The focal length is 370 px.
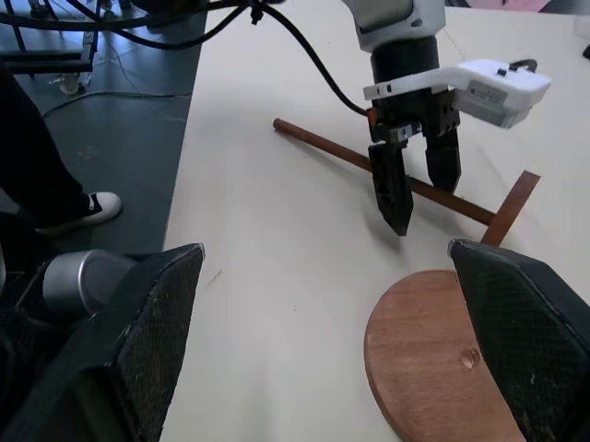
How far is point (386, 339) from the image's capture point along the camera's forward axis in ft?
0.785

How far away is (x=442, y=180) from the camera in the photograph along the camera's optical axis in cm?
30.6

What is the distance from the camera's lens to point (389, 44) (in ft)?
0.825

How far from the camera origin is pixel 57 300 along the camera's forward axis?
0.370 m

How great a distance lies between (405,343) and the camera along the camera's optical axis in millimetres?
238

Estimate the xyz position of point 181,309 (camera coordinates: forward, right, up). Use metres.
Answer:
(0.083, -0.025, -0.020)

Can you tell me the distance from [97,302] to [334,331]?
269 millimetres

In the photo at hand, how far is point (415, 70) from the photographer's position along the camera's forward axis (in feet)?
0.826

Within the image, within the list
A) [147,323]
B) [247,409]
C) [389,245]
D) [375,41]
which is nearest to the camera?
[147,323]

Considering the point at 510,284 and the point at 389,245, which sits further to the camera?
the point at 389,245

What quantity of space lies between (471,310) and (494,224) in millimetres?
186

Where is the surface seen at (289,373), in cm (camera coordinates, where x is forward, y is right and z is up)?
(22.9, 0.0, -9.7)

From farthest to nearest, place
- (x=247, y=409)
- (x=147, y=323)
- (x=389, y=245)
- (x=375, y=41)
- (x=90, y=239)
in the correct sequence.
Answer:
1. (x=90, y=239)
2. (x=389, y=245)
3. (x=375, y=41)
4. (x=247, y=409)
5. (x=147, y=323)

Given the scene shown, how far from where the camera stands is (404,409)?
21.3cm

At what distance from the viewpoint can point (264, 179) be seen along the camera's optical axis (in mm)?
337

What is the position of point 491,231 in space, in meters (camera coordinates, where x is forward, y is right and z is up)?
(0.253, 0.141, -0.008)

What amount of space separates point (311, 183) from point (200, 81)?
0.673ft

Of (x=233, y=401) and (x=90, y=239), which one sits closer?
(x=233, y=401)

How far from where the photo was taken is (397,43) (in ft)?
0.817

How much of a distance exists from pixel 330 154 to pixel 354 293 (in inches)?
6.09

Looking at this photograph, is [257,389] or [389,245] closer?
[257,389]

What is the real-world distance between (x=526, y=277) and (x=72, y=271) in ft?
1.383

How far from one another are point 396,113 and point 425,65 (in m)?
0.037
